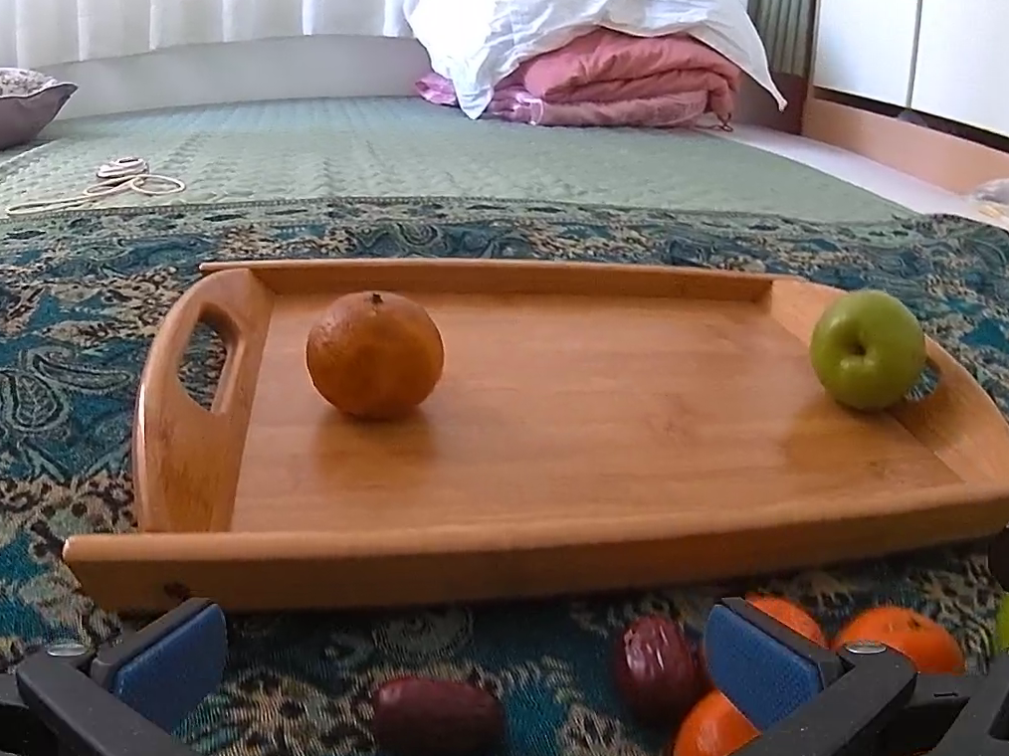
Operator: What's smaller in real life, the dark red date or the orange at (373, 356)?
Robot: The dark red date.
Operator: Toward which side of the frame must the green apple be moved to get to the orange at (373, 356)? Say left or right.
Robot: Left.
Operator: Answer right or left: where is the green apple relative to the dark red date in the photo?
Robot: Right.
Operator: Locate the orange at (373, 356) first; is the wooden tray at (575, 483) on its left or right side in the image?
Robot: Right.
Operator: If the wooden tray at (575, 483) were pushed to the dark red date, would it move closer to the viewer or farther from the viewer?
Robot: Closer.
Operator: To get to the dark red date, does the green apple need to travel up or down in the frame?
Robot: Down.
